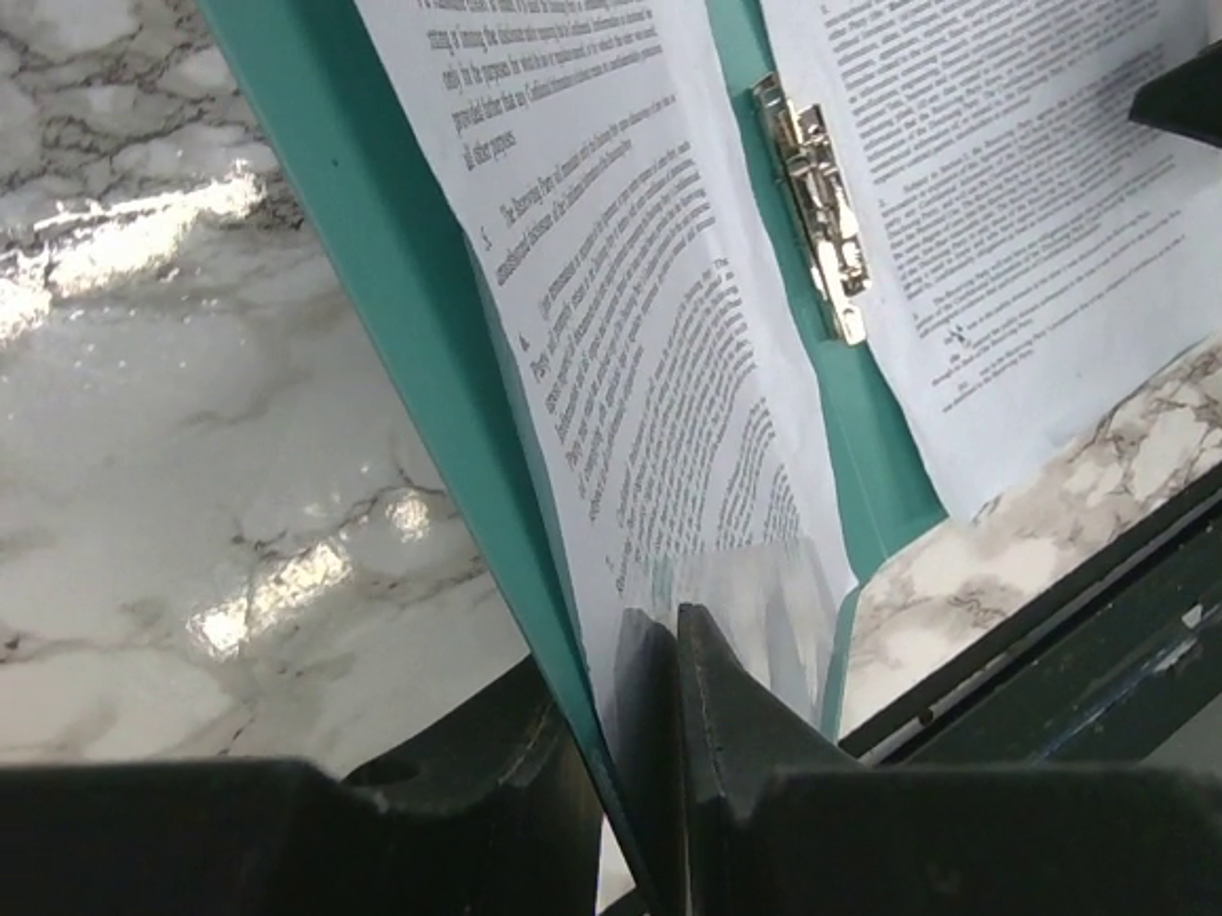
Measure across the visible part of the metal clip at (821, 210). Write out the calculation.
Physical size ≈ 9.3 cm
Opposite edges: (784, 94), (864, 339)
Size in the image = √((864 - 784)² + (339 - 94)²) = 258 px
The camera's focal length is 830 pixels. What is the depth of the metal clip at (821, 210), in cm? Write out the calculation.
Depth = focal length × physical size / size in the image = 830 × 9.3 / 258 = 29.9 cm
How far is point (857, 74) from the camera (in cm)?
29.5
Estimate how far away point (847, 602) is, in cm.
35.3
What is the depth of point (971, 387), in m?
0.358
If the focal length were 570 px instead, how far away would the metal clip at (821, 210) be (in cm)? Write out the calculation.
Depth = focal length × physical size / size in the image = 570 × 9.3 / 258 = 20.5 cm
